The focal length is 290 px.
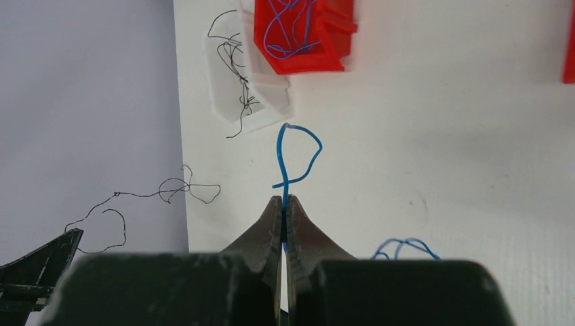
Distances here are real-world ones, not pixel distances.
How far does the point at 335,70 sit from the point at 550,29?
20.8 centimetres

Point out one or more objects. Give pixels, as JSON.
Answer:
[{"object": "blue cable", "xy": [303, 155]}]

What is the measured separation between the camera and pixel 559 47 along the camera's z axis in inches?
9.85

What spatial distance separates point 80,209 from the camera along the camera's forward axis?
66.0 centimetres

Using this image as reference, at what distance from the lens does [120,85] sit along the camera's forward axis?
0.70 m

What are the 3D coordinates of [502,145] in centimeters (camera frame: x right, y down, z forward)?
(21.4, -1.6, 28.4)

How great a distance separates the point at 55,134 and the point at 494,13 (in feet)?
2.54

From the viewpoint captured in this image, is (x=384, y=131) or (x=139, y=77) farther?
(x=139, y=77)

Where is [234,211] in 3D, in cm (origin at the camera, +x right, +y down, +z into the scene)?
(-10.5, 10.4, 61.8)

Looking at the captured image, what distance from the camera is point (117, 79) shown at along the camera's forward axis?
2.298 feet

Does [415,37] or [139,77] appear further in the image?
[139,77]

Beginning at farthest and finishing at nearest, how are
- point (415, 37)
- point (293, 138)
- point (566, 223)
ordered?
1. point (293, 138)
2. point (415, 37)
3. point (566, 223)

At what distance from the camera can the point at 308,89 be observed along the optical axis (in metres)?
0.45

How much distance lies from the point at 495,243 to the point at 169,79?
0.78 meters

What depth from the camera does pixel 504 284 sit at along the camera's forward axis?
0.29m

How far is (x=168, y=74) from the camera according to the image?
30.88 inches

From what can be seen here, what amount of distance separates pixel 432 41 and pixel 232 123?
1.075 feet

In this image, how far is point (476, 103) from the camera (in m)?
0.30
